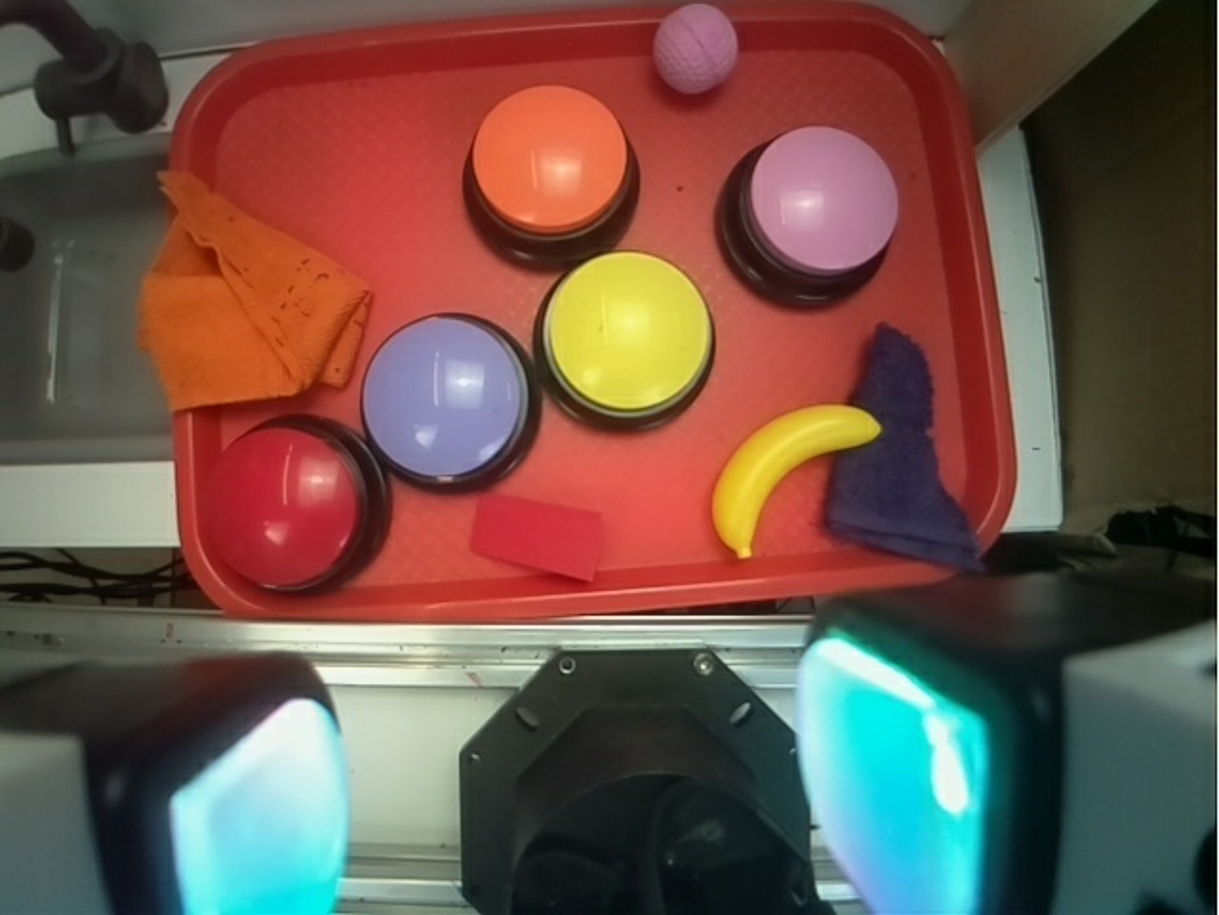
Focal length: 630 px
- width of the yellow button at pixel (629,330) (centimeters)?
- The yellow button at pixel (629,330) measures 7.8 centimeters across.
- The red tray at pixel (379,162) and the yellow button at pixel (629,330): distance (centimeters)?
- The straight-line distance between the red tray at pixel (379,162) and the yellow button at pixel (629,330) is 16.7 centimeters.
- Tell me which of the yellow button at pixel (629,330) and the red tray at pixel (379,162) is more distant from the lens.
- Of the yellow button at pixel (629,330) and the red tray at pixel (379,162), the camera is farther from the red tray.
